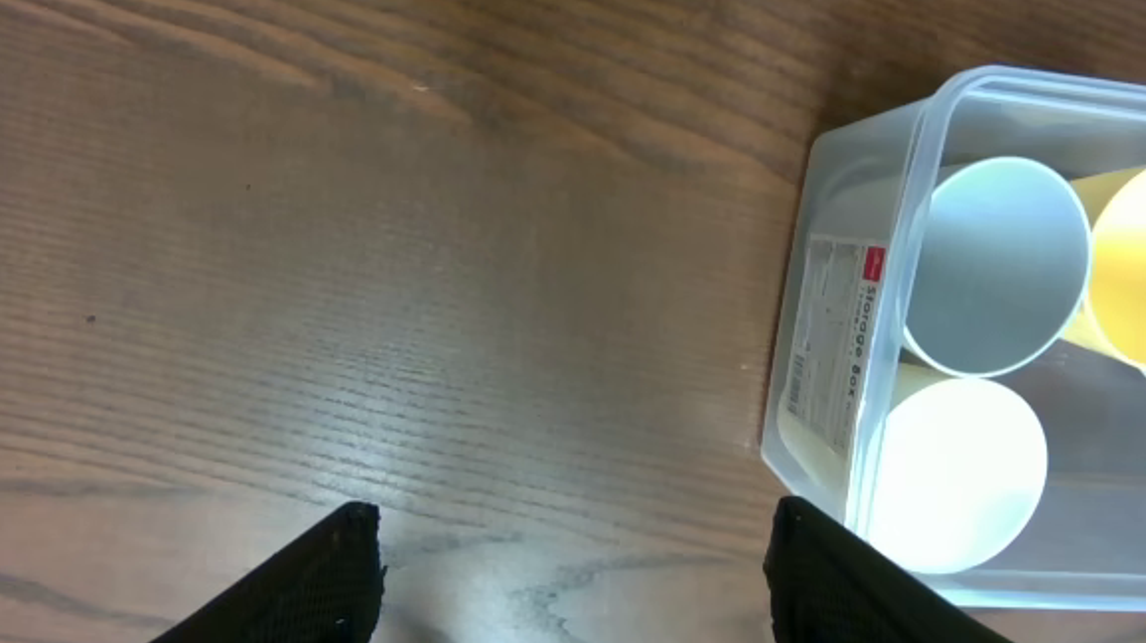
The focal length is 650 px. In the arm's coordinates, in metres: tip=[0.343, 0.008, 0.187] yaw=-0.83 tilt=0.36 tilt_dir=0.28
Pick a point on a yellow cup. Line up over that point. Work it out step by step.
Yellow cup: at (1133, 324)
Spot straight below the gripper: (487, 320)
Gap right in the image: about 0.236 m
Gap up in the image: about 0.008 m
Image right, in the arm's axes = (cos(yaw), sin(yaw)) = (cos(-0.83), sin(-0.83)) = (0.675, -0.738)
Image up, in the arm's axes = (-sin(yaw), cos(yaw)) = (0.738, 0.675)
Move = gap right * image right + gap up * image up = 0.236 * (0.675, -0.738) + 0.008 * (0.738, 0.675) = (0.165, -0.169) m
Goal = tip + move = (0.343, 0.008) + (0.165, -0.169) = (0.508, -0.161) m
Length of the move = sqrt(0.165^2 + (-0.169)^2) = 0.236 m
Already lined up (within 0.02 m)? 0.236 >= 0.02, so no
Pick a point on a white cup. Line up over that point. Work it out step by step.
White cup: at (1003, 260)
Spot straight below the gripper: (487, 320)
Gap right in the image: about 0.194 m
Gap up in the image: about 0.031 m
Image right, in the arm's axes = (cos(yaw), sin(yaw)) = (cos(-0.83), sin(-0.83)) = (0.675, -0.738)
Image up, in the arm's axes = (-sin(yaw), cos(yaw)) = (0.738, 0.675)
Move = gap right * image right + gap up * image up = 0.194 * (0.675, -0.738) + 0.031 * (0.738, 0.675) = (0.154, -0.122) m
Goal = tip + move = (0.343, 0.008) + (0.154, -0.122) = (0.497, -0.114) m
Length of the move = sqrt(0.154^2 + (-0.122)^2) = 0.196 m
Already lined up (within 0.02 m)? 0.196 >= 0.02, so no
